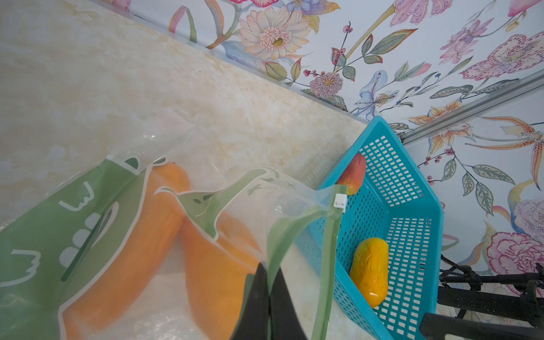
Input: Which one is closer up, pixel (483, 149) or pixel (472, 46)?
Output: pixel (472, 46)
Input: Give me the range from the camera to pixel (424, 226).
Output: 41.9 cm
Input: Say the depth of pixel (170, 44).
Output: 33.0 cm
Input: Say which is more distant from the camera: pixel (403, 204) or pixel (118, 118).
Output: pixel (403, 204)
Input: distance from camera to pixel (286, 106)?
Output: 43.7 cm
Input: What's the spatial distance between pixel (118, 118) and pixel (472, 46)?
Output: 70.1 cm
